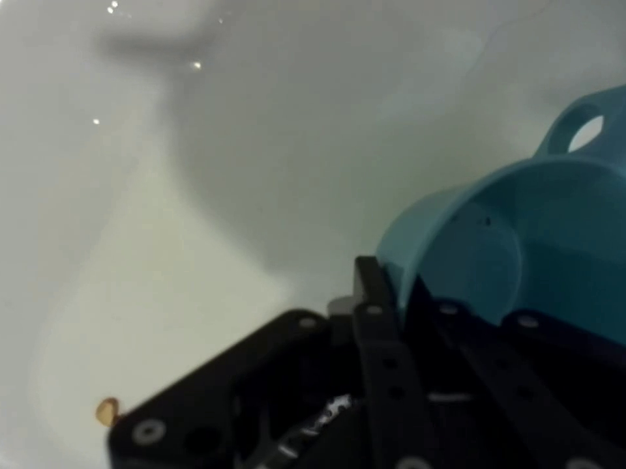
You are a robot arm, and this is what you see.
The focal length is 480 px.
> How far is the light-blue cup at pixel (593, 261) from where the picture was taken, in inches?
I'd say 7.2 inches.
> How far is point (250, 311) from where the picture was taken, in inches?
I'd say 9.0 inches.
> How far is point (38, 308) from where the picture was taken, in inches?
I'd say 8.7 inches.
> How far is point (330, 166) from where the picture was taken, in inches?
I'd say 8.2 inches.
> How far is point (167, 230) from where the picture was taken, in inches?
I'd say 8.4 inches.
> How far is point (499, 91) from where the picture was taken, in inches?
I'd say 7.9 inches.
